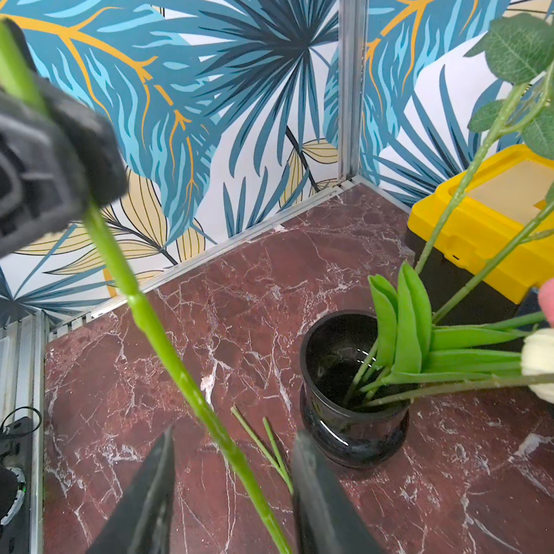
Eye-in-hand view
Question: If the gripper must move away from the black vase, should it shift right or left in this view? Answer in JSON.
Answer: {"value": "left"}

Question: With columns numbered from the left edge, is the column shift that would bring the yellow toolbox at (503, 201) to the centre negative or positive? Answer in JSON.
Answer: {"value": "negative"}

